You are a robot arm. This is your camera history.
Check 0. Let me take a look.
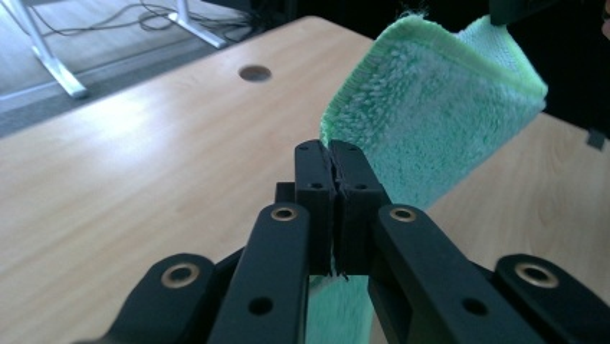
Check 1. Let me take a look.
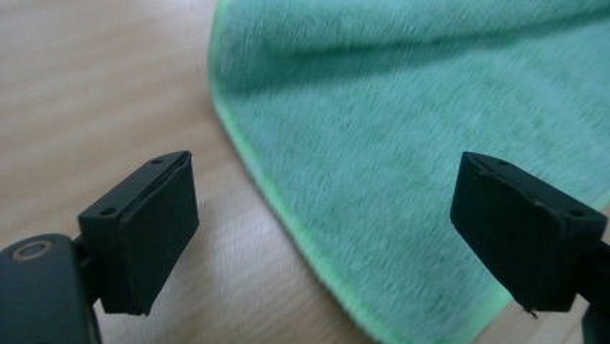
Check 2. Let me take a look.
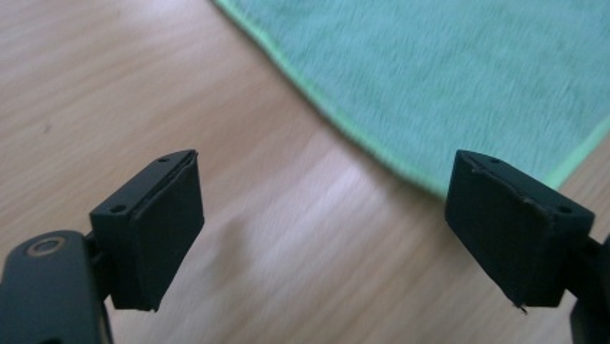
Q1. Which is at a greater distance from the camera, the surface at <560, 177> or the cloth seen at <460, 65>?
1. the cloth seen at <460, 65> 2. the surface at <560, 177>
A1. 1

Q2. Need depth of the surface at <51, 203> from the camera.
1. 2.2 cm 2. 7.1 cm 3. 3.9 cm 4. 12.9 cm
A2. 4

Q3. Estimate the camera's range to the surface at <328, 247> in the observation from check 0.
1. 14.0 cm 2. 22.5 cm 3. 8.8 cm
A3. 3

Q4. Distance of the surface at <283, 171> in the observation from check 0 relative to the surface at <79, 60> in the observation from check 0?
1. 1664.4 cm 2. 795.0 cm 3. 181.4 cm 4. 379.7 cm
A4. 3

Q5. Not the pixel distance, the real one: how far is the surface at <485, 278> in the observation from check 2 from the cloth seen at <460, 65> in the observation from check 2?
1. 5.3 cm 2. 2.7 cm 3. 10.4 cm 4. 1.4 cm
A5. 3

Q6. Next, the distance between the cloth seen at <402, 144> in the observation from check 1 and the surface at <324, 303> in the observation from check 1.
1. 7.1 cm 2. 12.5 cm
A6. 1

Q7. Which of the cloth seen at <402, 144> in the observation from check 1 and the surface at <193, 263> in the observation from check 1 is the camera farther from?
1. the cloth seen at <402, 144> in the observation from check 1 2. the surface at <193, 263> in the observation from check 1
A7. 1

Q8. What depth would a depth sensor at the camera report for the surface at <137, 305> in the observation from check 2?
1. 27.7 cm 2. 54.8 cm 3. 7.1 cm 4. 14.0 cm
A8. 3

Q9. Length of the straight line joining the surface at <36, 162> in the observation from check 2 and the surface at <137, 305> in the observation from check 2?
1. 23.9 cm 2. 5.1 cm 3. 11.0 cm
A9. 3

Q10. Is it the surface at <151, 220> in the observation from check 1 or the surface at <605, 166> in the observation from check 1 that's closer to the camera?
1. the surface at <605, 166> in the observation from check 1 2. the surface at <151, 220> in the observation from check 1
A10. 2

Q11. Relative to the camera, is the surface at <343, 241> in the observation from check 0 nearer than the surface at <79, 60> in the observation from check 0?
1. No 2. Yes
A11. 2

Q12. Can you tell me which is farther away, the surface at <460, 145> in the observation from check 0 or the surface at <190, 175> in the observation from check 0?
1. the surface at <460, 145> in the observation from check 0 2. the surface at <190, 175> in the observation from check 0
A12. 2

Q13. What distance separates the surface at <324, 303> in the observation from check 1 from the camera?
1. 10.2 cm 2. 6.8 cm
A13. 1

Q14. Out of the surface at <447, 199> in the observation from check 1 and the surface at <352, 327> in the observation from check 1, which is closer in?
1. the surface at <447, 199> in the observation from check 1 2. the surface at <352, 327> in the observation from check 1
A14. 2

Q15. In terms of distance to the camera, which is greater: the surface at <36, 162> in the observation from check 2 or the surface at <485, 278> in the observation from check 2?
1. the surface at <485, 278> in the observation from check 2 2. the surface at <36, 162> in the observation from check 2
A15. 2

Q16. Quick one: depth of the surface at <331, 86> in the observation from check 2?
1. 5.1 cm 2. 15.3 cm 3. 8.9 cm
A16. 2

